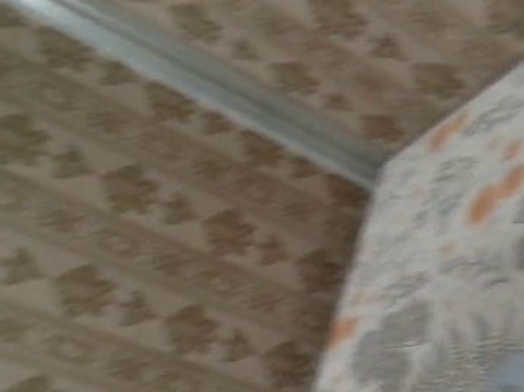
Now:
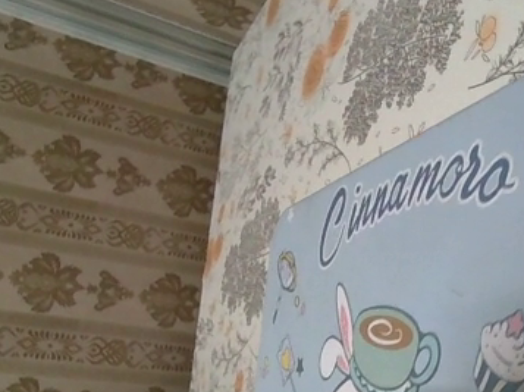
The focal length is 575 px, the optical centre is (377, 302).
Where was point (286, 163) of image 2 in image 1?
[444, 273]
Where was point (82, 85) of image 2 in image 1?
[252, 170]
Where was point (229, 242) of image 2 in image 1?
[365, 326]
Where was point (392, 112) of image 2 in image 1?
out of view
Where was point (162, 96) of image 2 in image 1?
[314, 187]
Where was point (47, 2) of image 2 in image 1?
[243, 101]
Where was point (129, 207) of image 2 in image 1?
[269, 277]
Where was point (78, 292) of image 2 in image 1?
[213, 344]
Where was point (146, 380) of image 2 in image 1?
out of view
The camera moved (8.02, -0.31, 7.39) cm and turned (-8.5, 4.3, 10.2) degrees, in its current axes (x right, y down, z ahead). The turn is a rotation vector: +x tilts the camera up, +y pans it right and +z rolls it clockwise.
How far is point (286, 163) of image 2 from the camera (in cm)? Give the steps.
In image 1: (444, 273)
Lens distortion: small
Corrected for the turn = (444, 273) rotated by (8.5, -4.3, -10.2) degrees = (388, 179)
Shift in x = 388 − 286 = 102 px
Pixels from centre = 388 − 377 = 11 px
Depth = (focal length × move right − pixels from centre × move ahead) ÷ shift = (575 × 8.02 − 11 × 7.39) ÷ 102 = (4611.5 − 81.29) ÷ 102 = 4530.21 ÷ 102 = 44.4 cm
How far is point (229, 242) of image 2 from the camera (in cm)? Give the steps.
In image 1: (365, 326)
Lens distortion: small
Corrected for the turn = (365, 326) rotated by (8.5, -4.3, -10.2) degrees = (319, 246)
Shift in x = 319 − 229 = 90 px
Pixels from centre = 319 − 377 = -58 px
Depth = (focal length × move right − pixels from centre × move ahead) ÷ shift = (575 × 8.02 − (-58) × 7.39) ÷ 90 = (4611.5 − (-428.62)) ÷ 90 = 5040.12 ÷ 90 = 56.0 cm
